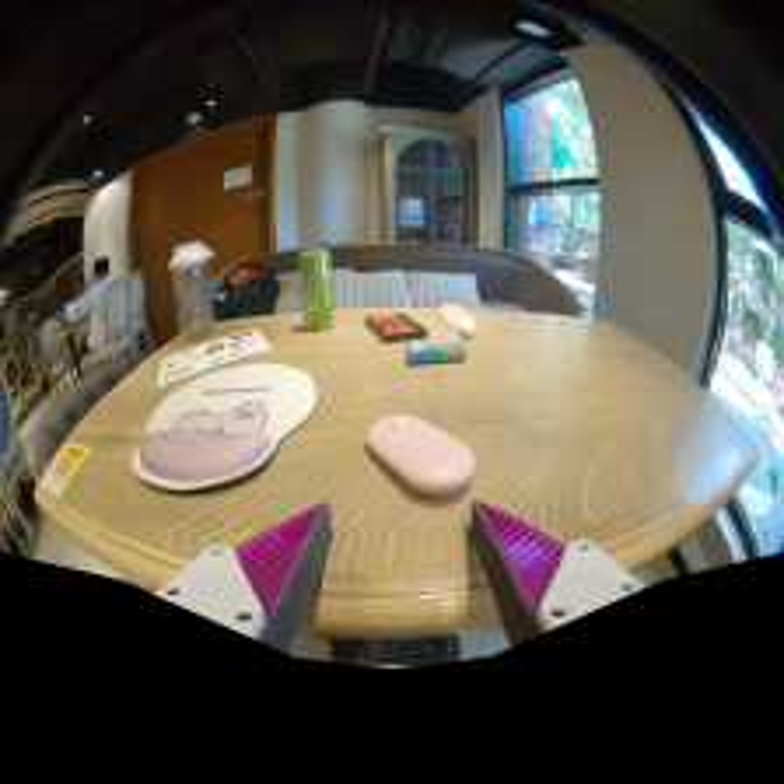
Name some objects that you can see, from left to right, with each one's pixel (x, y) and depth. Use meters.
- clear plastic bottle: [190, 264], 0.479 m
- white paper sheet: [211, 355], 0.480 m
- white mouse pad: [222, 425], 0.292 m
- black backpack: [250, 292], 1.353 m
- green bottle: [313, 267], 0.495 m
- striped cushion: [386, 288], 1.298 m
- black and red box: [397, 327], 0.514 m
- striped cushion: [425, 288], 1.334 m
- pink computer mouse: [428, 460], 0.230 m
- glass door cabinet: [428, 197], 2.308 m

